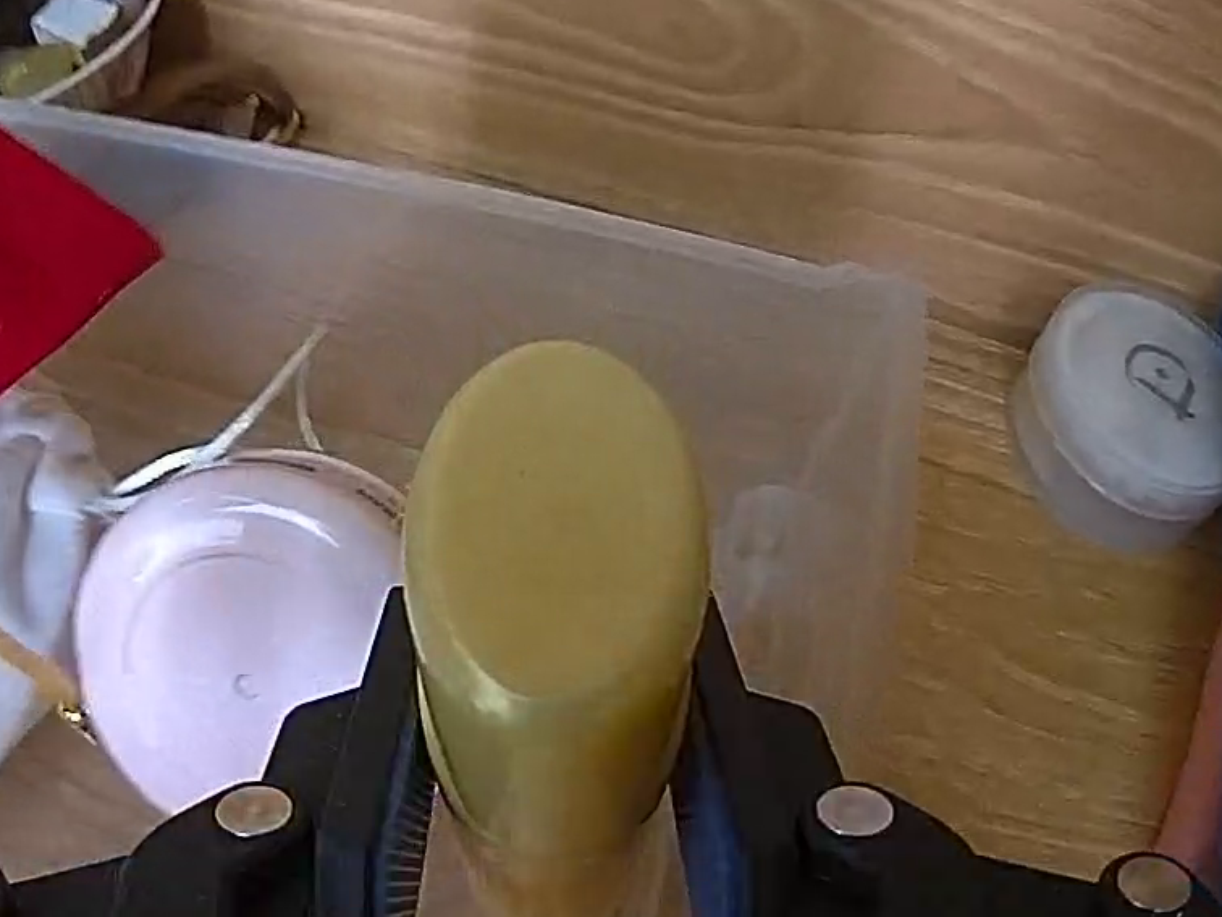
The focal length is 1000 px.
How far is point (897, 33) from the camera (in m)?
0.207
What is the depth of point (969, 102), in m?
0.212
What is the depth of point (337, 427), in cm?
21.3
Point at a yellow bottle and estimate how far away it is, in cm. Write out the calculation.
Position in the image: (552, 511)
Edges: (417, 647), (694, 647)
Size in pixels = 694 - 417 = 277 px
Actual size: about 2.2 cm
Distance = focal length * actual size / size in pixels = 1000 * 2.2 / 277 = 7.9 cm
